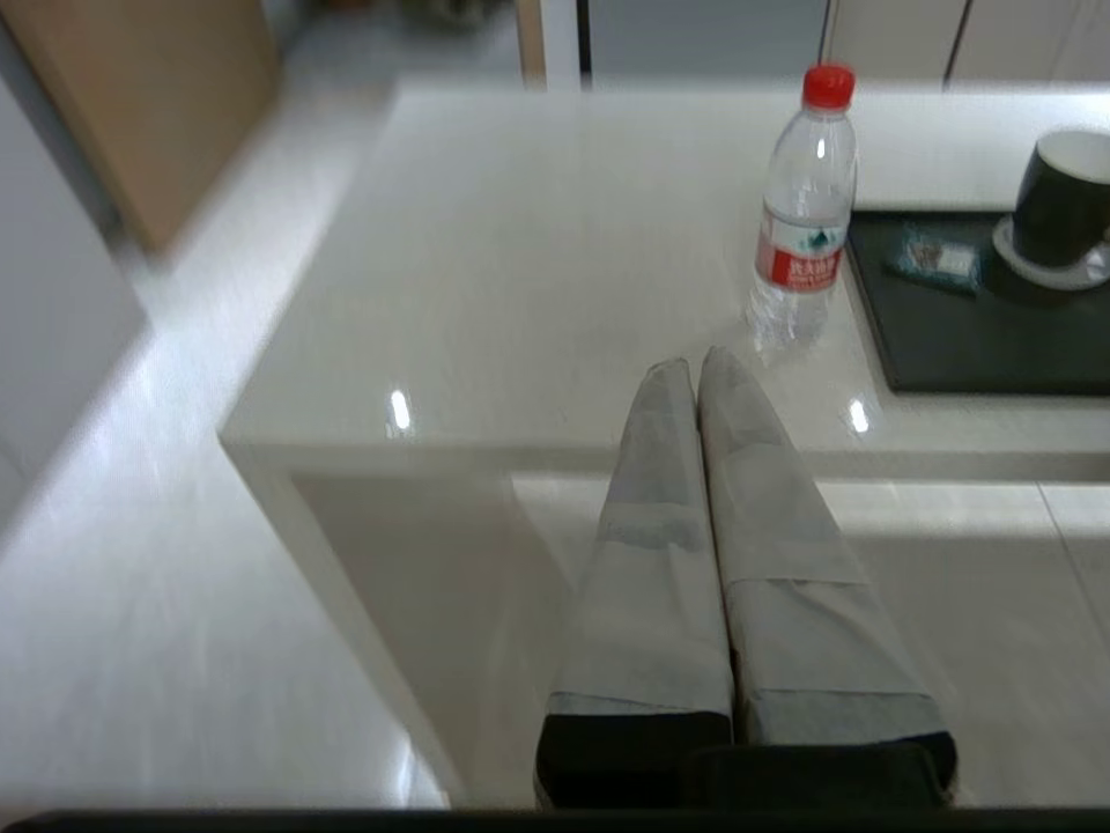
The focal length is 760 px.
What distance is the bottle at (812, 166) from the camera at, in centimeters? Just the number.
50
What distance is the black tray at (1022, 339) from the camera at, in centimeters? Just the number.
62
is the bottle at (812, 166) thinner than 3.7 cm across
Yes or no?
no
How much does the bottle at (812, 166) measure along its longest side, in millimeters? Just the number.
206
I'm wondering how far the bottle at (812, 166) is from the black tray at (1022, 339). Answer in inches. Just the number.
10
